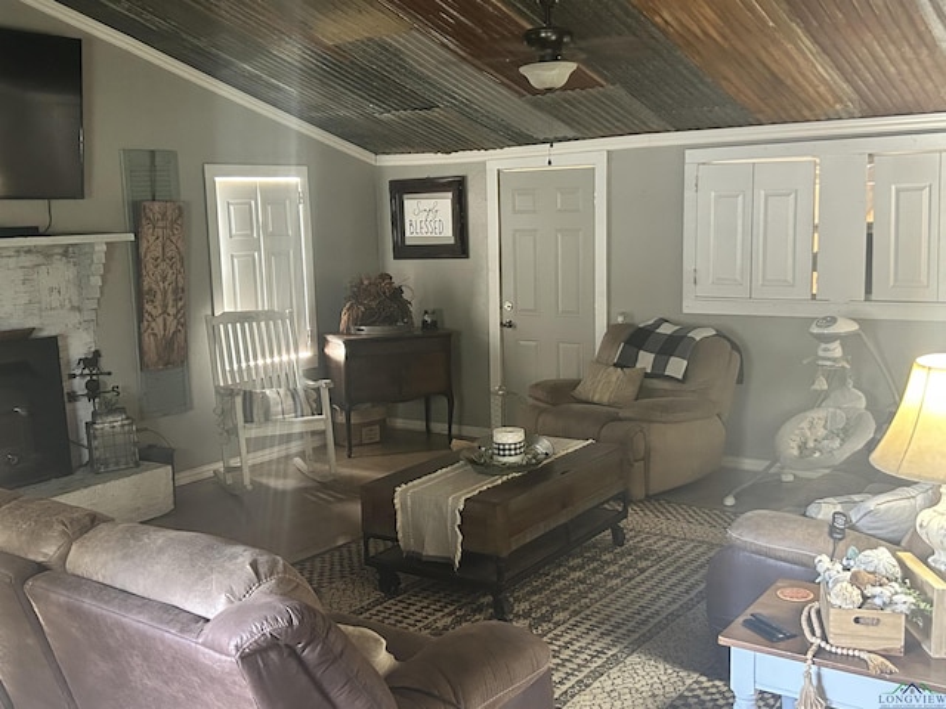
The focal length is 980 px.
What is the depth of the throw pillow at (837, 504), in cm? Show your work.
Edge pixels: (803, 513), (871, 494)
Real size ≈ 23.5 cm
Size in the image = √((871 − 803)² + (513 − 494)²) = 71 px
Distance from the camera = focal length × real size ÷ size in the image = 980 × 23.5 ÷ 71 = 324.4 cm
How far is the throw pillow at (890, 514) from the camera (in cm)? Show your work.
Edge pixels: (853, 523), (941, 494)
Real size ≈ 27.6 cm
Size in the image = √((941 − 853)² + (523 − 494)²) = 93 px
Distance from the camera = focal length × real size ÷ size in the image = 980 × 27.6 ÷ 93 = 290.8 cm
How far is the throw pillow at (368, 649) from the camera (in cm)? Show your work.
Edge pixels: (341, 623), (386, 676)
Real size ≈ 15.7 cm
Size in the image = √((386 − 341)² + (676 − 623)²) = 70 px
Distance from the camera = focal length × real size ÷ size in the image = 980 × 15.7 ÷ 70 = 219.8 cm
